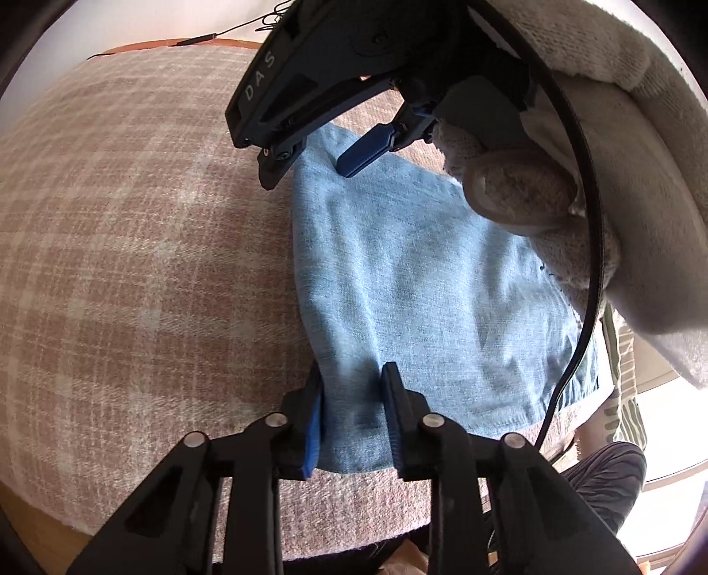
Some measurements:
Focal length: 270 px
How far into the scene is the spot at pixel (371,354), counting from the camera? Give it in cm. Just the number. 12.7
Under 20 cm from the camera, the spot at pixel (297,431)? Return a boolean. True
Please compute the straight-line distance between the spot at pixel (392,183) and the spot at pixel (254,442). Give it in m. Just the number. 0.207
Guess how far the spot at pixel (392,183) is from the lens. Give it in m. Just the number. 0.209
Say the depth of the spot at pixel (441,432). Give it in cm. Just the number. 7.1
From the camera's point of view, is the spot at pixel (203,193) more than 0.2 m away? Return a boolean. False
